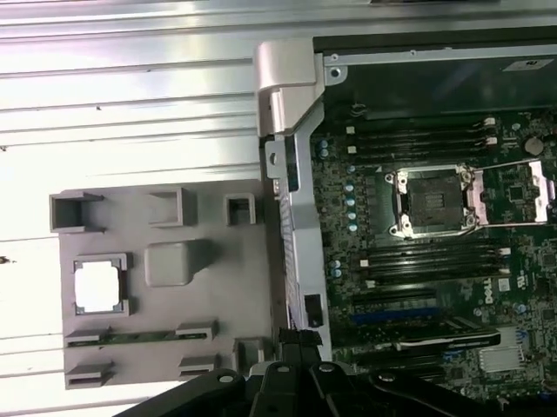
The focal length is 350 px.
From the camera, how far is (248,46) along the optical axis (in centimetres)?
38.4

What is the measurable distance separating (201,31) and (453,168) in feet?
1.037

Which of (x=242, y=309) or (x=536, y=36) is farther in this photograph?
(x=242, y=309)

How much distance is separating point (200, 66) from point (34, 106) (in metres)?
0.186

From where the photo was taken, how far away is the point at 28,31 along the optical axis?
37.6cm

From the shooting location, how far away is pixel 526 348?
0.362 metres

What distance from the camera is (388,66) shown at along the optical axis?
0.742 feet

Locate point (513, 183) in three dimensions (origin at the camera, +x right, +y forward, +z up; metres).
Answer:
(0.256, 0.371, 0.032)

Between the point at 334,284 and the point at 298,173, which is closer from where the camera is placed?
the point at 298,173

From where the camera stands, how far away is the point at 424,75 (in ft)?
0.817

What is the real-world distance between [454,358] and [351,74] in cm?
30.8

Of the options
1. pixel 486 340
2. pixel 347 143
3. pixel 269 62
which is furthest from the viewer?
pixel 347 143

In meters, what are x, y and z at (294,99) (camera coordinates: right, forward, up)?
(0.011, 0.215, 0.071)

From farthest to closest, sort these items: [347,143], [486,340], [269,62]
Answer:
[347,143] → [486,340] → [269,62]

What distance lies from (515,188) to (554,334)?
16.3cm

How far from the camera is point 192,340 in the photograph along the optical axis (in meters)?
0.341

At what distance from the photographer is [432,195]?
1.193 feet

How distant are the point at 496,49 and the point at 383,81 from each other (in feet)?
0.238

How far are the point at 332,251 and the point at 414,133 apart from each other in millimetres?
155

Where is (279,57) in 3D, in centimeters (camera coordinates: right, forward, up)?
(0.2, 21.3, 9.7)

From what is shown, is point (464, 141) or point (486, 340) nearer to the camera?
point (486, 340)

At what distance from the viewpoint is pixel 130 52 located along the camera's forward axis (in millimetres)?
380

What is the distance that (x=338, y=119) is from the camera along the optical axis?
35.9 centimetres
